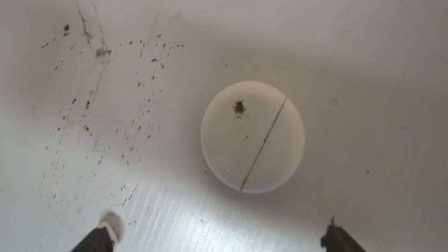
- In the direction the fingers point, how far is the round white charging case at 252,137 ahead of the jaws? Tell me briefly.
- 4.0 cm from the fingertips.
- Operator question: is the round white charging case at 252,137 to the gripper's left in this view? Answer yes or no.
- no
